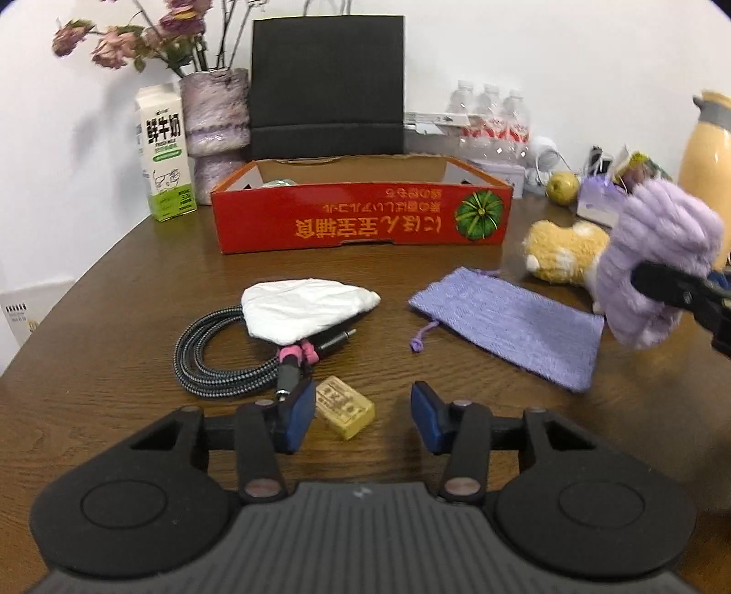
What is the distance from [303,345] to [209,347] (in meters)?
0.080

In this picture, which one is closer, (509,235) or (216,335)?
(216,335)

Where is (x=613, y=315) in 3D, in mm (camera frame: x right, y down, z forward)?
(147, 6, 161)

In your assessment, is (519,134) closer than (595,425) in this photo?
No

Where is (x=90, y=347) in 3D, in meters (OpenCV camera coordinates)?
(-0.229, 0.036, 0.216)

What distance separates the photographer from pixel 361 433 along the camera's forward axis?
6.54 inches

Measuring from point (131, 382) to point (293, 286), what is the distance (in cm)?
13.9

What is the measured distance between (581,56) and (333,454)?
3.195ft

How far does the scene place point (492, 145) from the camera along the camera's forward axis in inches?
24.46

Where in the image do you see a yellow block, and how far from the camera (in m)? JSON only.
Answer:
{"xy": [345, 407], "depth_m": 0.165}

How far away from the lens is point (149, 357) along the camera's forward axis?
0.211m

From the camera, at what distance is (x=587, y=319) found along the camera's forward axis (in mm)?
238

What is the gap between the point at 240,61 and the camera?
1.674 ft

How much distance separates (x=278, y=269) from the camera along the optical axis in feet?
1.065

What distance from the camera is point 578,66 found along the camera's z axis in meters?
0.564

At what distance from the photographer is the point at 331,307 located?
218 mm

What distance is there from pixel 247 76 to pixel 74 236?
587mm

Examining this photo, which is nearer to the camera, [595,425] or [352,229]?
[595,425]
